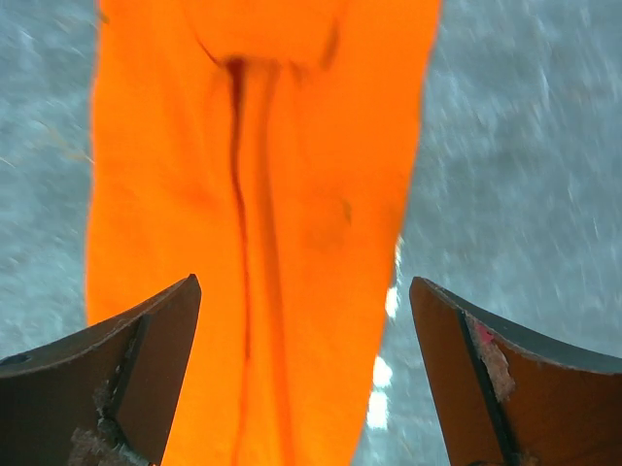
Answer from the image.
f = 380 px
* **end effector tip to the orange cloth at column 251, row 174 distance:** 105 millimeters
